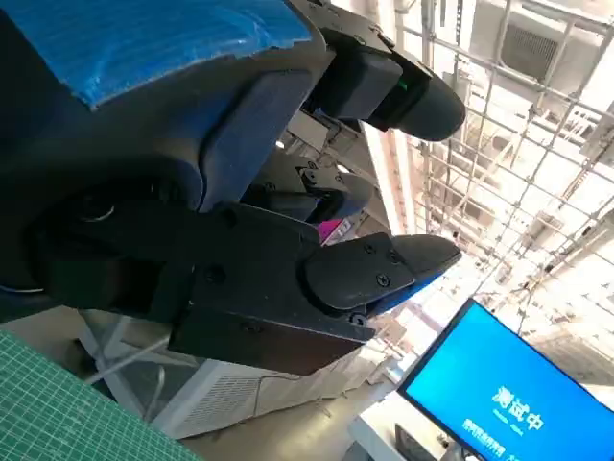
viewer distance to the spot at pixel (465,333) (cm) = 107.6
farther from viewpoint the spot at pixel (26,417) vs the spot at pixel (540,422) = spot at pixel (540,422)
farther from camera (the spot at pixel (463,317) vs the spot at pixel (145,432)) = spot at pixel (463,317)
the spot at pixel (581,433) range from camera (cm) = 100.1
